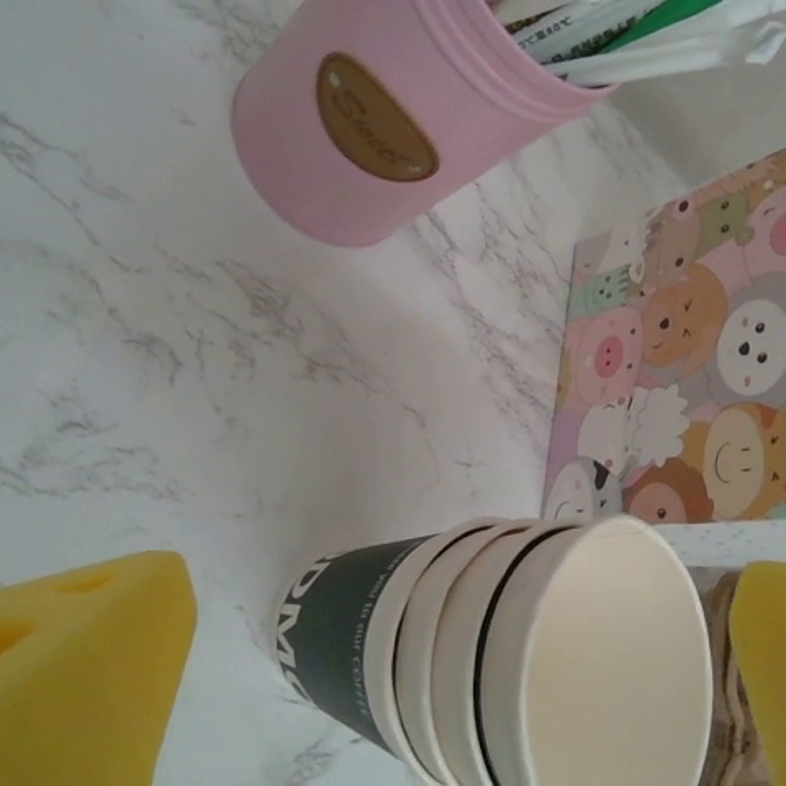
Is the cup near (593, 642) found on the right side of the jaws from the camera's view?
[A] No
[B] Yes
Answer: [B] Yes
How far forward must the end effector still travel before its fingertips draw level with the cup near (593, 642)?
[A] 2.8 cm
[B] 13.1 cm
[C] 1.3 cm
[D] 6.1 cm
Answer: [D] 6.1 cm
